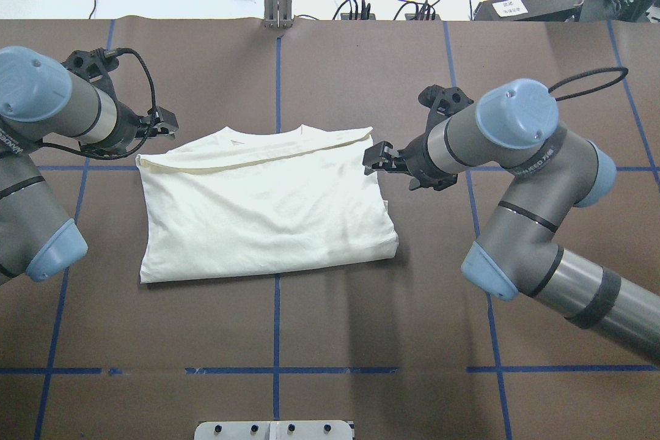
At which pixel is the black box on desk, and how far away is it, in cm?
(486, 10), 111.8 cm
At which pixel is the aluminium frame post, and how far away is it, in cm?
(277, 13), 99.1 cm
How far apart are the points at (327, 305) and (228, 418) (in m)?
0.257
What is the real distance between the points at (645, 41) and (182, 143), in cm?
112.7
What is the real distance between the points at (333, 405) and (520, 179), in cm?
47.3
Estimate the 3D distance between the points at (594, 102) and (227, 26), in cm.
86.9
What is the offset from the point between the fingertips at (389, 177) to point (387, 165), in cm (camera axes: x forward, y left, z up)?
-7.3, 2.1, 1.2
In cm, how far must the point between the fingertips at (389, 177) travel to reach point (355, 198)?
9.5
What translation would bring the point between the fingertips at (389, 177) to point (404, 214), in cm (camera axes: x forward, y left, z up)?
8.6, -5.0, -6.7
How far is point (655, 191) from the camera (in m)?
0.894
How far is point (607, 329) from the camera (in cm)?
50.2
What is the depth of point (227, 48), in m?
1.013
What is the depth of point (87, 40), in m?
1.020
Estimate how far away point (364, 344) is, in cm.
77.3
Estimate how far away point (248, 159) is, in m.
0.889
